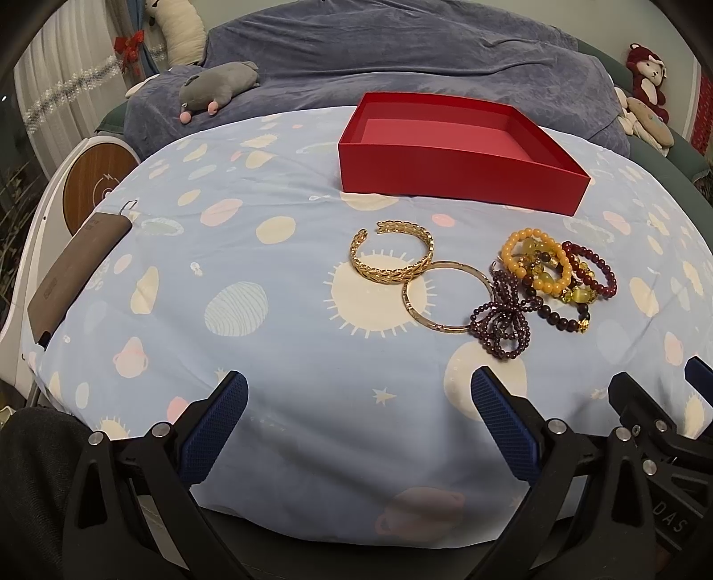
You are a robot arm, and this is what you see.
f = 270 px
**Please report the distance between the lens and the surface at (x=473, y=299). (Unit: inches)**
6.5

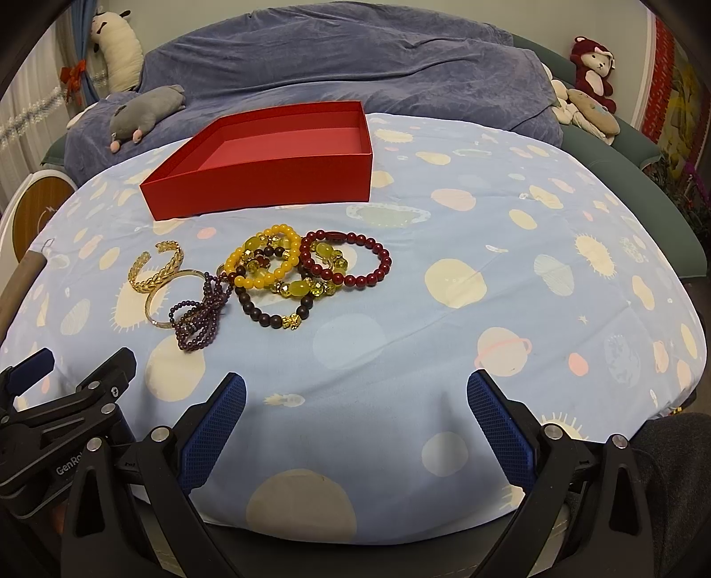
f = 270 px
**Please report the distance between the lens and the surface at (x=490, y=504). (Unit: inches)**
3.9

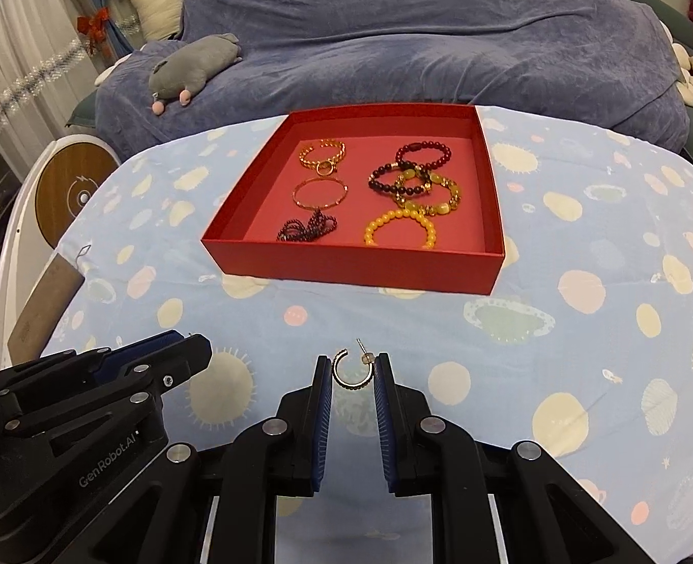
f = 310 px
**Please report the distance between the lens and the surface at (x=524, y=82). (Unit: inches)**
25.2

